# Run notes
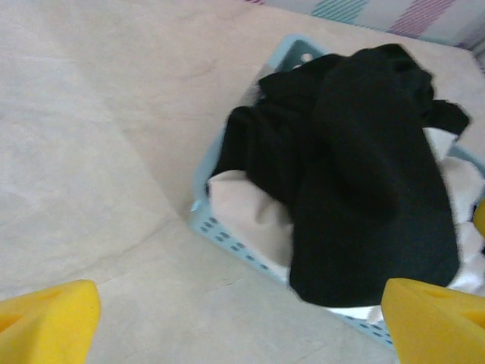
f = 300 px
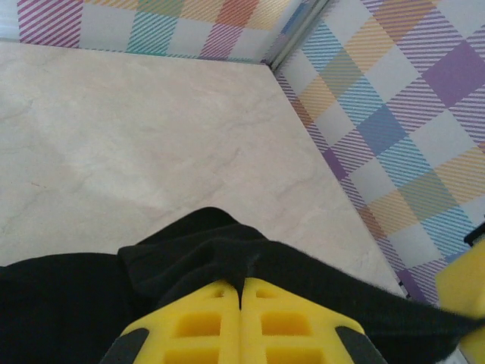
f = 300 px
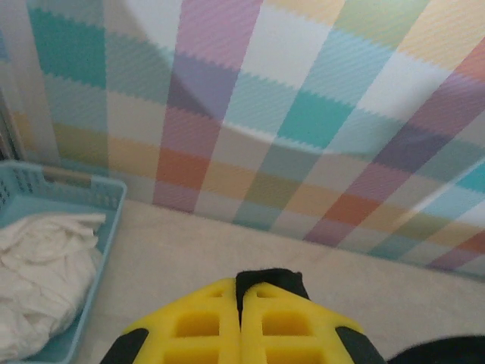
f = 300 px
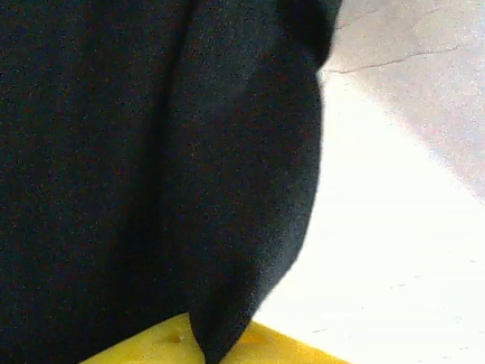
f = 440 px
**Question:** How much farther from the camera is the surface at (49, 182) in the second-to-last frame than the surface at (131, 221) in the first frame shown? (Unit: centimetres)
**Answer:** 27.6 centimetres.

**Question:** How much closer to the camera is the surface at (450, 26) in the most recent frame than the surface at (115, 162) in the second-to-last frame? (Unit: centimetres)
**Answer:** 31.6 centimetres.

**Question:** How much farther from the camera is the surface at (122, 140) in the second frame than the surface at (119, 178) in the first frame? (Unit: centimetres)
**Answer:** 21.6 centimetres.

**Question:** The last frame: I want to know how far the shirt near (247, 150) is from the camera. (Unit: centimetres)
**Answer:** 11.6 centimetres.

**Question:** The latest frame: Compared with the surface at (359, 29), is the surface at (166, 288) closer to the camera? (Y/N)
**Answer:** Y.

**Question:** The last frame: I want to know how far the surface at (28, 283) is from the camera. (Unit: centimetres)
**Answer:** 9.9 centimetres.

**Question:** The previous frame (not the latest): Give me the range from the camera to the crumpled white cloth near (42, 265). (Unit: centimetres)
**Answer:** 44.3 centimetres.

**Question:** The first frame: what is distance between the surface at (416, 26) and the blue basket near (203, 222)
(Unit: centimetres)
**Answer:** 57.9 centimetres.

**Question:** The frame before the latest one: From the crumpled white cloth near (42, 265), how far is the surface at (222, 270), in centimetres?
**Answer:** 29.9 centimetres.

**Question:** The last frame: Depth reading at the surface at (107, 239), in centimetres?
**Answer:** 11.3 centimetres.

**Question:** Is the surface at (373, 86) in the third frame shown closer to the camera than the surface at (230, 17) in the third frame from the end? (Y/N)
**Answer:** Y.

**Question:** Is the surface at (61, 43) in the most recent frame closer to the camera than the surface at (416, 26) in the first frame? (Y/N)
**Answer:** Y.

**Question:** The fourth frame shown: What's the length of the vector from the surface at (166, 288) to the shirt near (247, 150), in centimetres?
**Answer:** 4.3 centimetres.

